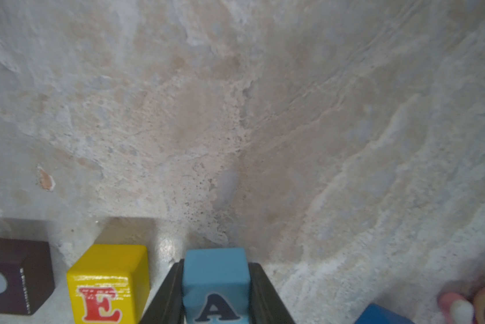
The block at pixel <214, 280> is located 1.2 cm from the end effector's fingertips.
